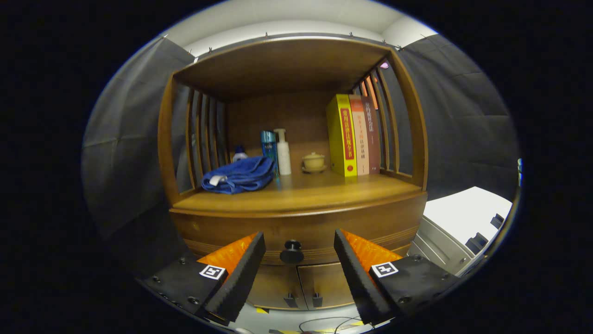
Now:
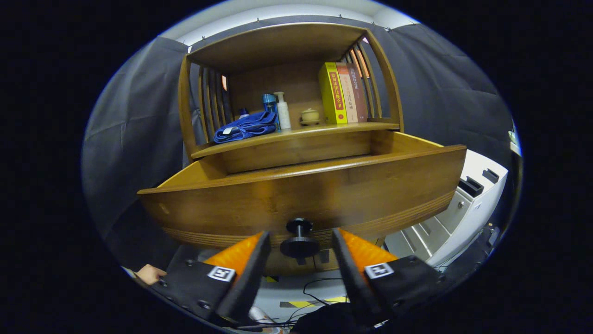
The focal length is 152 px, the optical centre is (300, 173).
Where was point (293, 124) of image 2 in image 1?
[294, 171]
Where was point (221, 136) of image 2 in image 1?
[207, 185]
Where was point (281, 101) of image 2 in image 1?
[282, 141]
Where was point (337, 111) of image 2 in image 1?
[346, 161]
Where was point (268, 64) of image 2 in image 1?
[271, 92]
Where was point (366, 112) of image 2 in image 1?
[380, 161]
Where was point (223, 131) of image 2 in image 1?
[210, 180]
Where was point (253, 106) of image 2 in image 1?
[250, 144]
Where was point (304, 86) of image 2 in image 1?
[309, 122]
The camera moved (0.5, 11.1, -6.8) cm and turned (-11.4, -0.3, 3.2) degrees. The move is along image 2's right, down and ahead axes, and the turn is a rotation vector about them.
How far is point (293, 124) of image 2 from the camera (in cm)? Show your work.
Same point in image 1: (294, 171)
Lens distortion: too large to triangulate
Depth by eye ≈ 66.0 cm
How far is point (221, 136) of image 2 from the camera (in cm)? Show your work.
Same point in image 1: (207, 185)
Lens distortion: too large to triangulate
Depth by eye ≈ 42.7 cm
